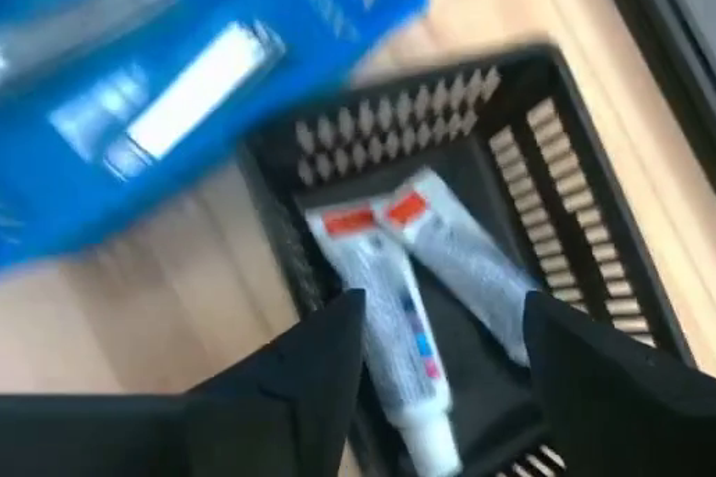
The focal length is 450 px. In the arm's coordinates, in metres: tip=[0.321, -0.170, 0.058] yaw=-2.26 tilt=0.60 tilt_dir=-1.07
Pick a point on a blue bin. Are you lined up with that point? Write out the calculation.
Blue bin: at (50, 203)
Where the gripper would land if it went straight down: (403, 308)
Gap right in the image ≈ -0.119 m
Gap up in the image ≈ 0.033 m
Image right, in the arm's axes = (cos(yaw), sin(yaw)) = (cos(-2.26), sin(-2.26)) = (-0.636, -0.772)
Image up, in the arm's axes = (-sin(yaw), cos(yaw)) = (0.772, -0.636)
Move = gap right * image right + gap up * image up = -0.119 * (-0.636, -0.772) + 0.033 * (0.772, -0.636) = (0.101, 0.071) m
Goal = tip + move = (0.321, -0.170) + (0.101, 0.071) = (0.422, -0.099) m
Distance to move = sqrt(0.101^2 + 0.071^2) = 0.123 m
Lined up (within 0.02 m)? 0.123 >= 0.02, so no
